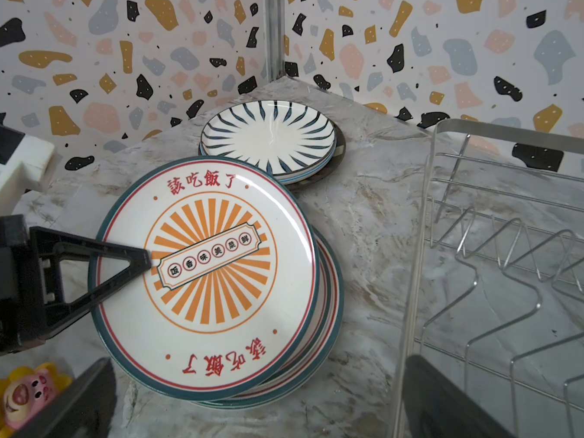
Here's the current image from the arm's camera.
In this picture, how far from the camera is the surface at <162, 387> in metres? Roughly is fine. ~0.20 m
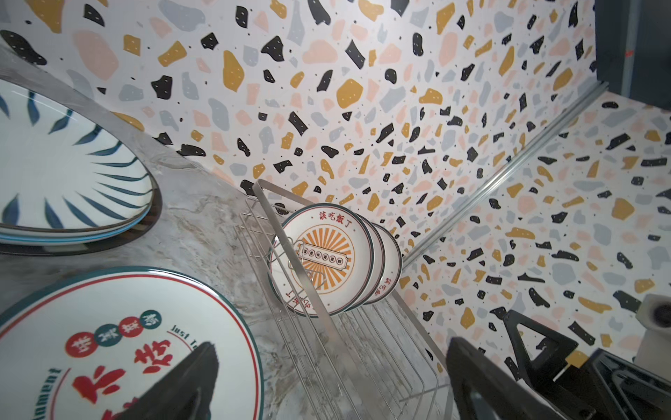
In this picture, how far from the camera is the surface at <247, 206> in metres? Roughly is fine. ~0.54 m
